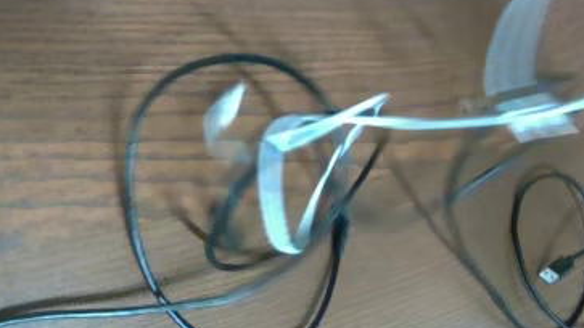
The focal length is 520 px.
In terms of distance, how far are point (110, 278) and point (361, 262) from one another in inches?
7.31

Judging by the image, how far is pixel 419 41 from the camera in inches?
18.09

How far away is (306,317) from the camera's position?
1.159 feet

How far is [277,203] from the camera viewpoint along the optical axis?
354 millimetres

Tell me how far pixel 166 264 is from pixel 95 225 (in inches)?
1.89

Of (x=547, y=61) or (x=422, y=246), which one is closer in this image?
(x=422, y=246)

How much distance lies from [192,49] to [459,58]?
261 millimetres

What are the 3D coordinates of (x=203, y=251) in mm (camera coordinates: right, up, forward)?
(-55, -54, 317)

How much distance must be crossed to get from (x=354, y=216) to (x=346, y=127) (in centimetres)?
6.6

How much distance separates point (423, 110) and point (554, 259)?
21.0 centimetres

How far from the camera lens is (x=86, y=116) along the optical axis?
288mm

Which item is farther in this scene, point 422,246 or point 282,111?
point 422,246

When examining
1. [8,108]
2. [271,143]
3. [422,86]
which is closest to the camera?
[8,108]

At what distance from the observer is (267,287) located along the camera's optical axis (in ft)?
1.12

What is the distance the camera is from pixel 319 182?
0.38m

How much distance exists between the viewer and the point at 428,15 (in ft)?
1.54

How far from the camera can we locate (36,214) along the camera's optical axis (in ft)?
0.87

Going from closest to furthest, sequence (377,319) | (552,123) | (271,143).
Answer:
(271,143)
(377,319)
(552,123)

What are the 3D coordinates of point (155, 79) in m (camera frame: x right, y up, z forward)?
(-0.084, 0.052, 0.316)

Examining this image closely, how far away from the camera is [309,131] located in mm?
378

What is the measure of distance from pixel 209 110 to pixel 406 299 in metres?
0.21

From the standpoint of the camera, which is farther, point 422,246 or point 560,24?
point 560,24

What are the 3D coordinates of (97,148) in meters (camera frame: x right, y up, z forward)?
(-0.111, 0.009, 0.288)
